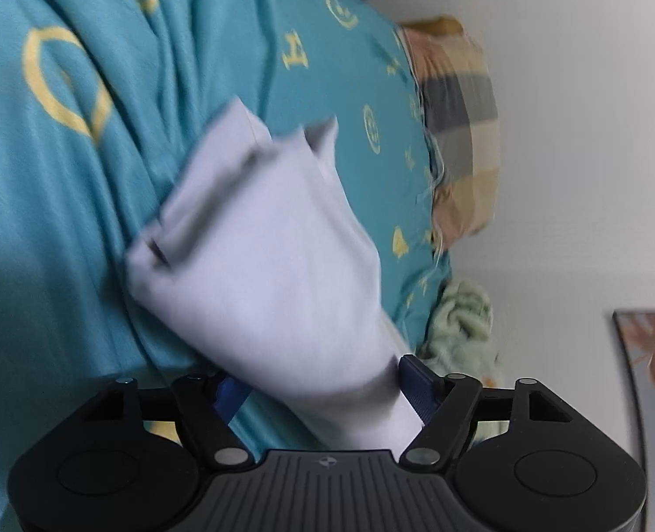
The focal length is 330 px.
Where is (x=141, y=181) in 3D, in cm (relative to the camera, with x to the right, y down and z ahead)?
(-7.6, -3.6, 11.6)

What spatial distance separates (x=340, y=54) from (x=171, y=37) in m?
0.27

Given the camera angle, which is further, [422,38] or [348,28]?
[422,38]

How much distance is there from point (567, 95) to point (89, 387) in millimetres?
1450

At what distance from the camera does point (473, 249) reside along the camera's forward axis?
4.654 feet

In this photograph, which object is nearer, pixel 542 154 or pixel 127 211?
pixel 127 211

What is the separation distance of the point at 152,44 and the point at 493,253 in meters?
1.54

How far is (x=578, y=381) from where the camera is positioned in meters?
0.86

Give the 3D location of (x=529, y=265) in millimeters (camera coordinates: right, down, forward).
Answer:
(965, -15, 1357)

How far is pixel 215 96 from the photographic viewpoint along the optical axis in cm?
15.2

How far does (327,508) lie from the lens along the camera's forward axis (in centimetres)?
4.5

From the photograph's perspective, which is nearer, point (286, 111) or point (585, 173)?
point (286, 111)

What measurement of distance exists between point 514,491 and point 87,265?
0.14m

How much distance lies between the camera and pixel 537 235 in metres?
1.26

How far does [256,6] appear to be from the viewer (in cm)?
18.9

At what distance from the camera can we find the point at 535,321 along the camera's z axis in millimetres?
1147

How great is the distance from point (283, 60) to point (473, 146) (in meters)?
0.89

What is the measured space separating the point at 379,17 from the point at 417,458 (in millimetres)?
667

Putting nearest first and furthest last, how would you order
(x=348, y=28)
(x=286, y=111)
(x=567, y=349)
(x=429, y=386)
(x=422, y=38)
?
1. (x=429, y=386)
2. (x=286, y=111)
3. (x=348, y=28)
4. (x=422, y=38)
5. (x=567, y=349)

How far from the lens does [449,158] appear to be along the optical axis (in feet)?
2.98

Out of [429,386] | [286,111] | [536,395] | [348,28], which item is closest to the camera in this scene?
[536,395]

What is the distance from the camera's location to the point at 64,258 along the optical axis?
0.09m

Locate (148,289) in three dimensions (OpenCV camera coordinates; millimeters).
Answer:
(-60, 7, 98)
